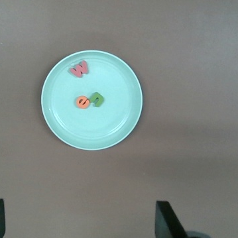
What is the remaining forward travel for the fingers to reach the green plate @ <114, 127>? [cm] Around 37.0 cm
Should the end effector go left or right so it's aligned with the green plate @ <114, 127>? Right
